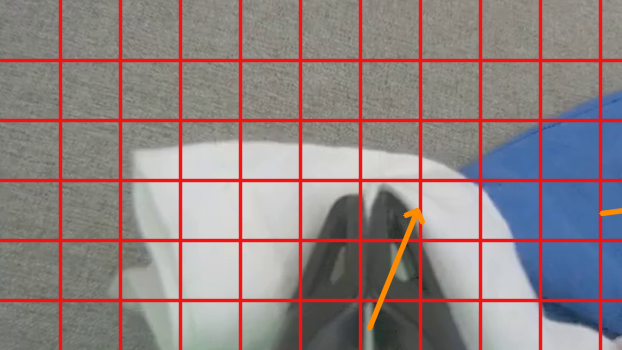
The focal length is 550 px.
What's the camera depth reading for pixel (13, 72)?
The depth is 16.7 centimetres.

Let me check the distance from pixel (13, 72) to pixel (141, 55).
They're about 3.7 centimetres apart.

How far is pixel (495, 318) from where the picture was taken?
Roughly 9.3 centimetres from the viewpoint.

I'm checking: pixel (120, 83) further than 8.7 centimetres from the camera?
Yes

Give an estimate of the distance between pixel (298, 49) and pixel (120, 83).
They're about 5.9 centimetres apart.

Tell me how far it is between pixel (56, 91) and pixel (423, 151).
Best guess: 11.5 centimetres.

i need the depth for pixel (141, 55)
It's about 17.7 centimetres away.

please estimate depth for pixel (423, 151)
I'd say 18.1 centimetres.

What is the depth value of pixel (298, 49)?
Approximately 18.9 centimetres.

